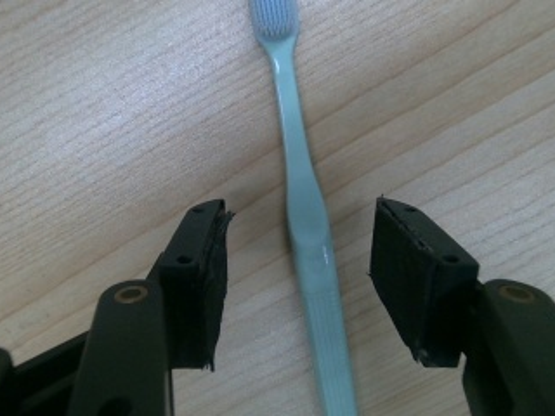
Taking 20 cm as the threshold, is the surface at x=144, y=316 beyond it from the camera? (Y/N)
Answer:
N
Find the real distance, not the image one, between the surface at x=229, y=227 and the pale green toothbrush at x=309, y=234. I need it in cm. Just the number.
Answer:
2.6
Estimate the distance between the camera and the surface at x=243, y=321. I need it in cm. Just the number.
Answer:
13.0
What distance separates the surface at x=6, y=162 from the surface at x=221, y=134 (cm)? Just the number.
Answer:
6.8
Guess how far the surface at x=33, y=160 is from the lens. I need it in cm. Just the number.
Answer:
11.3
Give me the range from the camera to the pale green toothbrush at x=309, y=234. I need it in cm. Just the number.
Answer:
11.6
